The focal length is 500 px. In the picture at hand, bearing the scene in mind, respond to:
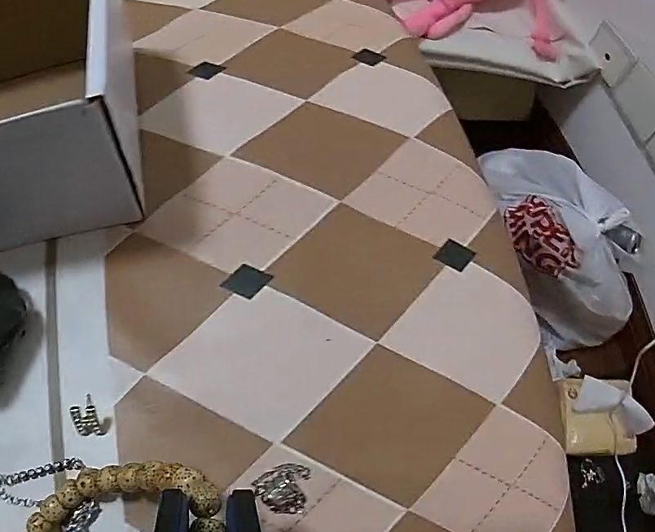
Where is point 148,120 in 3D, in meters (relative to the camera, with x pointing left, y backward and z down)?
(0.079, -0.218, -0.071)

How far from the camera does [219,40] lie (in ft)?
0.82

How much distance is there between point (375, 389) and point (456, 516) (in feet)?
0.18

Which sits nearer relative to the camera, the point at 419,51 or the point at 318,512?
the point at 318,512

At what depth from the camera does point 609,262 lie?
0.59 metres

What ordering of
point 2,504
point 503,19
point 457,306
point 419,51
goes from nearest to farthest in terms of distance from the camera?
point 2,504
point 457,306
point 419,51
point 503,19

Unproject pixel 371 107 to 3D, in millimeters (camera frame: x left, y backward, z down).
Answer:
(-24, -236, -77)

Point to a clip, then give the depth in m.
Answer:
(90, 422), 0.154 m

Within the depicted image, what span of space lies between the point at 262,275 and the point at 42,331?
8.7cm

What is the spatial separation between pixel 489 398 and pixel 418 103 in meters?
0.14

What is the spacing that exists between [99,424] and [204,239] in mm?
81

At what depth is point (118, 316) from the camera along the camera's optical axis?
17.3cm

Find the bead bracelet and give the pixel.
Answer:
(112, 524)

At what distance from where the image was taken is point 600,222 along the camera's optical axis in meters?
0.59

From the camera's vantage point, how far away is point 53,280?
0.18m

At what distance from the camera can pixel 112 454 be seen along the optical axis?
0.15 m

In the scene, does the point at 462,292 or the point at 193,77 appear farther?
the point at 193,77

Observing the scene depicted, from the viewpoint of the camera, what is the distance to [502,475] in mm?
166

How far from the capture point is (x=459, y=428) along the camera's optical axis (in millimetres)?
172
